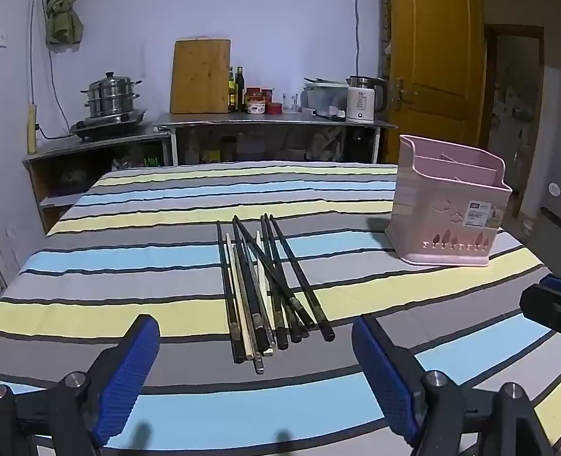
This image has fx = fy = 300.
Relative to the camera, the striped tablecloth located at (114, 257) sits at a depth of 31.8 cm.
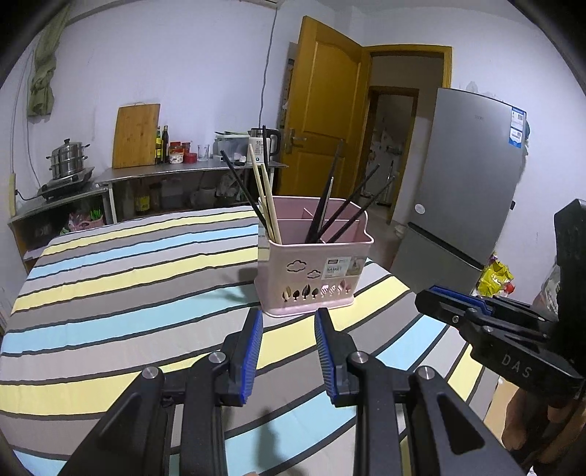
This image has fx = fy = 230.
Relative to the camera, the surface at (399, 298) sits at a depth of 36.3 cm.
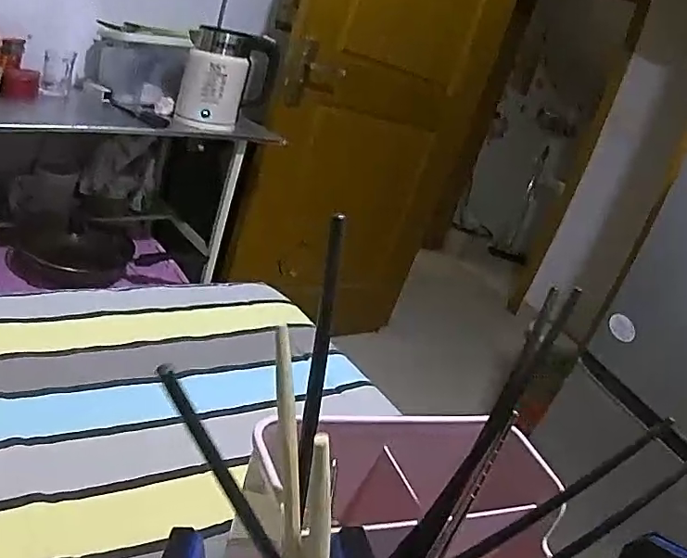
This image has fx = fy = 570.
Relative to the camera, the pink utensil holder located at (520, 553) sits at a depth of 25.9 cm.
